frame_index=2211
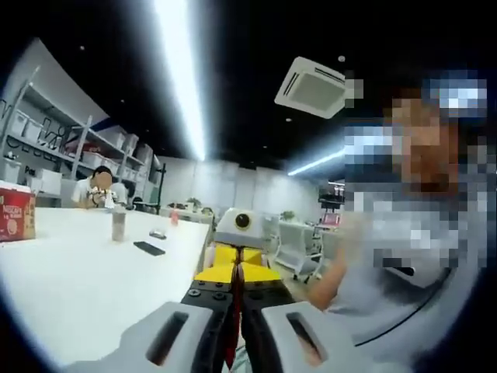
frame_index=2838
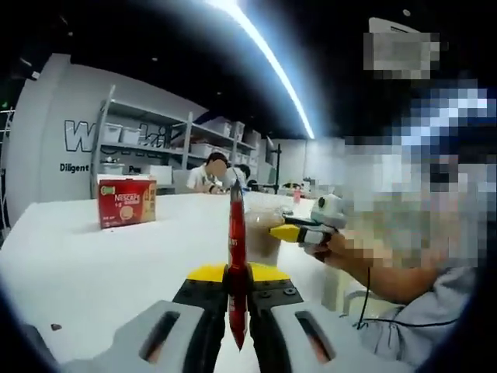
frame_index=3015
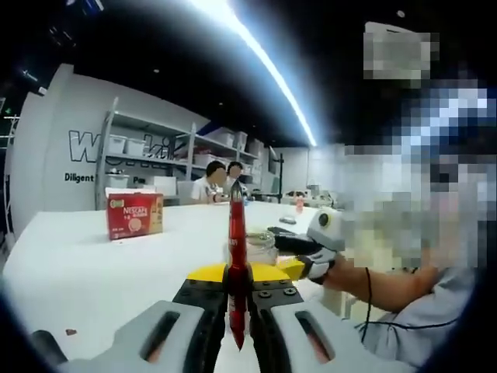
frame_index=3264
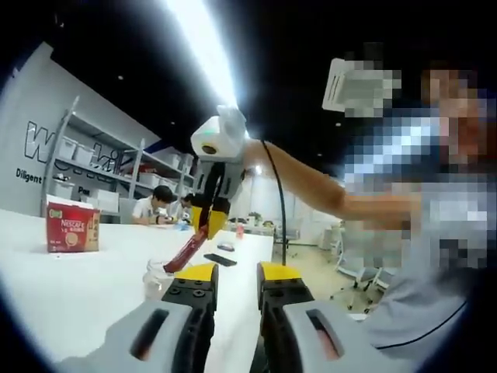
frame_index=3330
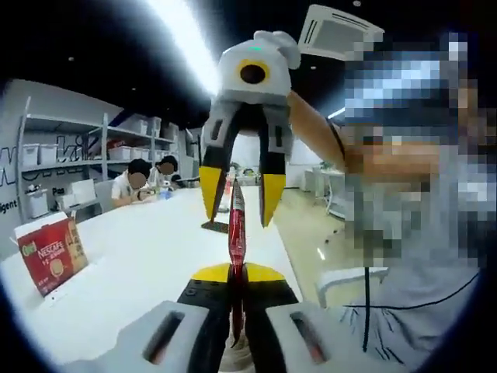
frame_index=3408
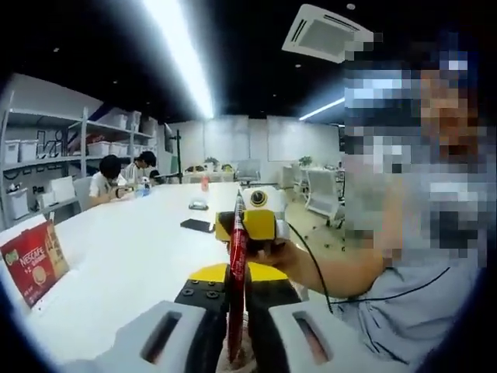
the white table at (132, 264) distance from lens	0.4 m
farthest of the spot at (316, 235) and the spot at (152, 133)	the spot at (152, 133)
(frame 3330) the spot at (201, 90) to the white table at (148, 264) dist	3.5 m
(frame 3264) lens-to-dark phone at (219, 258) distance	0.8 m
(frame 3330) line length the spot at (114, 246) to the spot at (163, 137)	4.4 m
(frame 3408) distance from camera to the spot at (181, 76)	2.4 m
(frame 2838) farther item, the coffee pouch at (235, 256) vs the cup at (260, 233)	the cup
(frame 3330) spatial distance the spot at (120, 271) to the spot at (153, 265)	0.1 m
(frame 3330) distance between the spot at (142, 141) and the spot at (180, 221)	3.4 m
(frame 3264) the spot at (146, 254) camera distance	0.6 m
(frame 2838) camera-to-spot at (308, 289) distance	0.3 m
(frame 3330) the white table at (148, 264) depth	0.4 m
